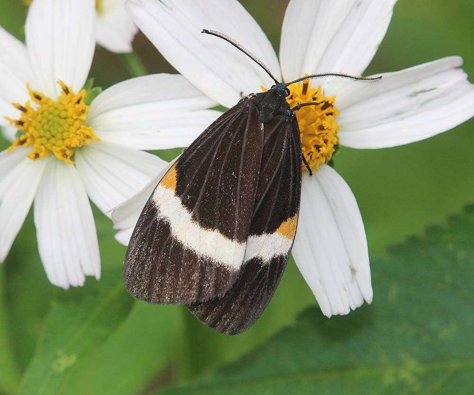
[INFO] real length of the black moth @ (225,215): 2 centimeters
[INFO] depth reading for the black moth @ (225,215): 9 centimeters
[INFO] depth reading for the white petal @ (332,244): 9 centimeters
